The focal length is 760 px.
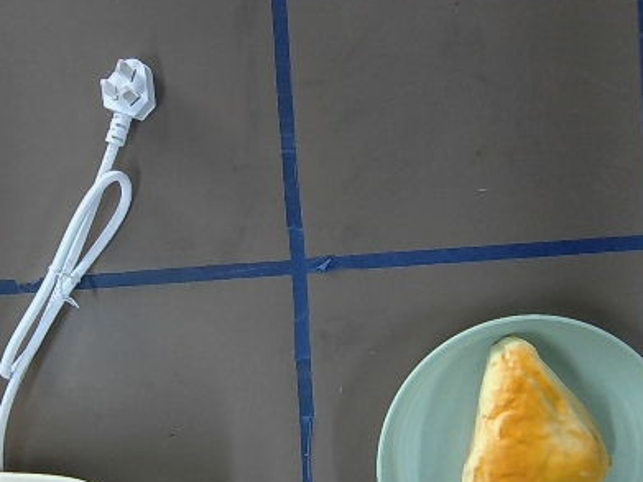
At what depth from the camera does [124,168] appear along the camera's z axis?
50.0 centimetres

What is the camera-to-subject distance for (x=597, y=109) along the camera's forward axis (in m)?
0.512

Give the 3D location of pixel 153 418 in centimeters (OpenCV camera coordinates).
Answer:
(-11.4, 12.1, 50.9)

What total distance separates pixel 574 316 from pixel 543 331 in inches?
1.27

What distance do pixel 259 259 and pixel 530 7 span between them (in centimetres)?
24.1

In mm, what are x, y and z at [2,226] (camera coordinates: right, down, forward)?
(-214, -10, 499)

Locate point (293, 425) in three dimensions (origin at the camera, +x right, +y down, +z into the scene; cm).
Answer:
(-1.9, 12.5, 51.4)

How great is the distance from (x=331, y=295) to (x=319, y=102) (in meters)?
0.128

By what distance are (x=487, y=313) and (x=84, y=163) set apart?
28.7 centimetres

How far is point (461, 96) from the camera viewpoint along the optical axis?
508mm

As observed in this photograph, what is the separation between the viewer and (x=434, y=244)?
512 mm

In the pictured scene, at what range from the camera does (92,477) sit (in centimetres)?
50.9

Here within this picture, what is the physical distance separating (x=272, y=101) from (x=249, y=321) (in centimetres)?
14.7

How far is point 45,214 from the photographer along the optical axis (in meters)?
0.500

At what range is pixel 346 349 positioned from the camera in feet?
1.683

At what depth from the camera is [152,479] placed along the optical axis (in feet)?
1.676

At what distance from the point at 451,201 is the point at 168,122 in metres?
0.194

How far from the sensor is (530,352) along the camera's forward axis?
488mm
